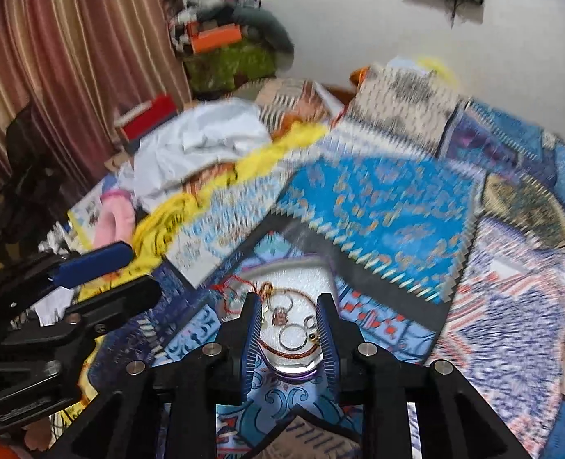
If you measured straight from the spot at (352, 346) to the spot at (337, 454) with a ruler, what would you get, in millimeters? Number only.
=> 101
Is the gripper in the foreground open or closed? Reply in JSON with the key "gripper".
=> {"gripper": "open"}
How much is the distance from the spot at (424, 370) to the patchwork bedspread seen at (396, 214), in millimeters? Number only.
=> 225
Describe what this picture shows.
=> A black robotic gripper is positioned over a small tray of bracelets and rings on a colourful patchwork bedspread, with a heap of cloths and other items beside a curtain on the left.
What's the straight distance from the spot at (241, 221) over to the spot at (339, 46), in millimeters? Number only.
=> 1431
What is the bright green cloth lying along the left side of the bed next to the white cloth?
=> That cloth is yellow, not green.
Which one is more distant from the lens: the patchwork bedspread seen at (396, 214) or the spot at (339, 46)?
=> spot at (339, 46)
